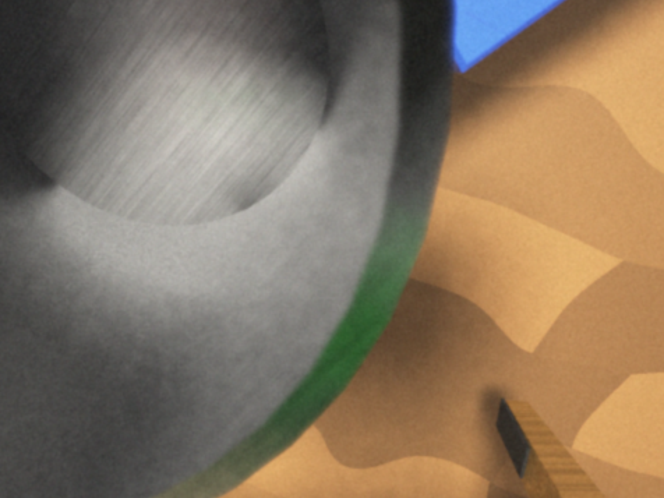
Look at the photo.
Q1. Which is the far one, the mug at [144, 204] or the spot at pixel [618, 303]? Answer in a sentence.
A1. The spot at pixel [618, 303], it's more distant.

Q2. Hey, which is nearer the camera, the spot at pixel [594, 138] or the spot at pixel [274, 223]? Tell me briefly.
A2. The spot at pixel [274, 223], by the look of it.

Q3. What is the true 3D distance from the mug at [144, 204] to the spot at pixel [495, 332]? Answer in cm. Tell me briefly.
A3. About 9.3 centimeters apart.

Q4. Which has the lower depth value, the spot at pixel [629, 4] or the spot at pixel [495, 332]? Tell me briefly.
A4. The spot at pixel [629, 4], I think.

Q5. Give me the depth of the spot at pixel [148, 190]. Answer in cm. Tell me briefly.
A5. Depth: 10.0 centimeters.

